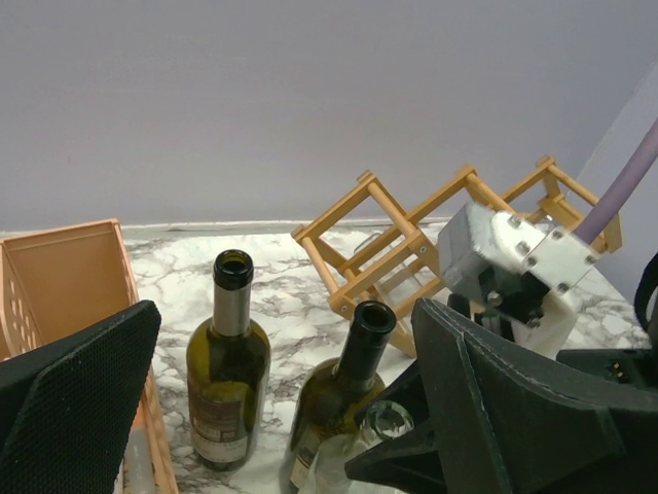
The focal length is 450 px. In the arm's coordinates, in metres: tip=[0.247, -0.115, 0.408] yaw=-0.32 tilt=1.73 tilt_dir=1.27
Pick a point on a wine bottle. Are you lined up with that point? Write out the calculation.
Wine bottle: at (388, 422)
Going straight down, the gripper lands: below the image
Gap right in the image ≈ 0.079 m
Gap up in the image ≈ 0.037 m
Image right, in the arm's axes = (cos(yaw), sin(yaw)) = (cos(-0.32), sin(-0.32)) = (0.949, -0.315)
Image up, in the arm's axes = (-sin(yaw), cos(yaw)) = (0.315, 0.949)
Move = gap right · image right + gap up · image up = 0.079 · (0.949, -0.315) + 0.037 · (0.315, 0.949) = (0.087, 0.010) m
Target = tip + move = (0.247, -0.115) + (0.087, 0.010) = (0.334, -0.105) m
Distance to move = √(0.087² + 0.010²) = 0.088 m
Lined up (within 0.02 m)? 0.088 ≥ 0.02, so no
